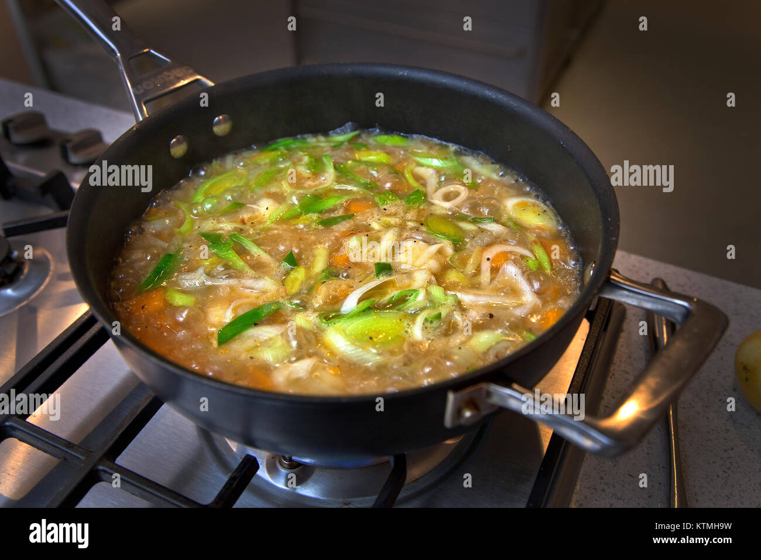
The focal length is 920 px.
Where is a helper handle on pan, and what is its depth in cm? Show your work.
Location: (641, 389)
Edges: (446, 426), (725, 325)
Size in the image = sqrt((725 - 446)^2 + (426 - 325)^2) = 297 px
Real size: about 13.2 cm
Distance from the camera = focal length * real size / size in the image = 920 * 13.2 / 297 = 40.9 cm
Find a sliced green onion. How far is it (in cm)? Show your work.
Location: (367, 334)
Edges: (327, 344), (407, 325)
Size in the image = sqrt((407 - 327)^2 + (344 - 325)^2) = 82 px
Real size: about 4.4 cm
Distance from the camera = focal length * real size / size in the image = 920 * 4.4 / 82 = 49.4 cm
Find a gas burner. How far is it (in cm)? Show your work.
Location: (358, 474)
Edges: (251, 481), (477, 447)
Size in the image = sqrt((477 - 251)^2 + (481 - 447)^2) = 229 px
Real size: about 12.3 cm
Distance from the camera = focal length * real size / size in the image = 920 * 12.3 / 229 = 49.4 cm
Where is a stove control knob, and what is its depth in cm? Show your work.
Location: (82, 147)
Edges: (61, 154), (102, 140)
Size in the image = sqrt((102 - 61)^2 + (154 - 140)^2) = 43 px
Real size: about 3.3 cm
Distance from the camera = focal length * real size / size in the image = 920 * 3.3 / 43 = 70.6 cm
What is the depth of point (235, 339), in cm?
50.1
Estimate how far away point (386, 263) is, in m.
0.545
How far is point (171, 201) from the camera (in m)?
0.603
